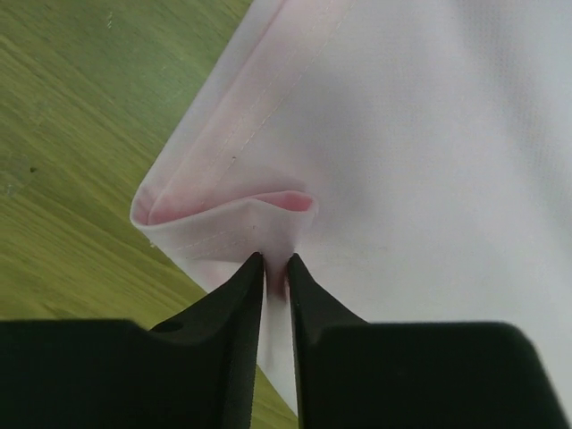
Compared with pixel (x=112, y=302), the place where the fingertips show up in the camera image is higher.
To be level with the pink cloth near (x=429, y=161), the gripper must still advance 2.5 centimetres.
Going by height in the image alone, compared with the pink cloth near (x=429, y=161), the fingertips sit lower.
